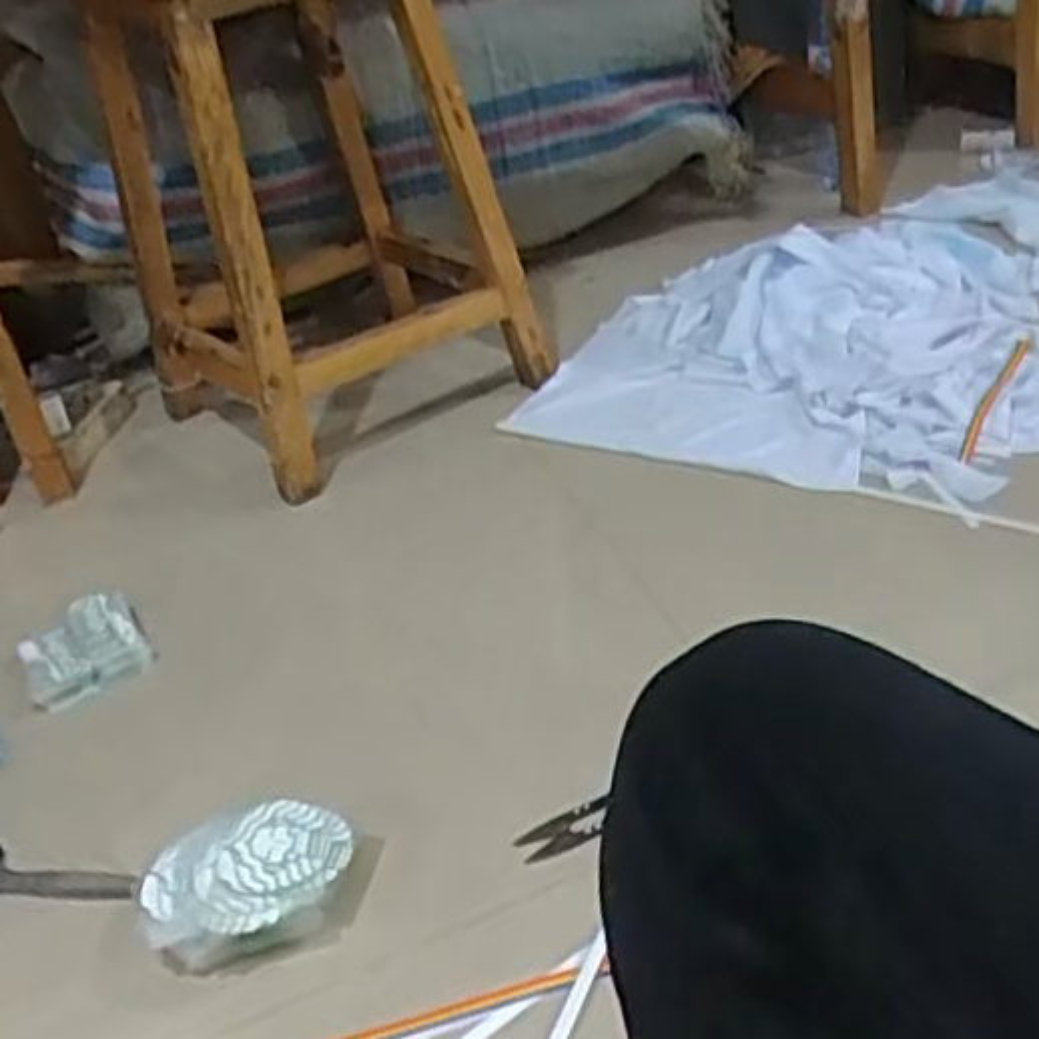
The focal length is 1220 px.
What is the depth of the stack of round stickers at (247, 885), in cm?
74.8
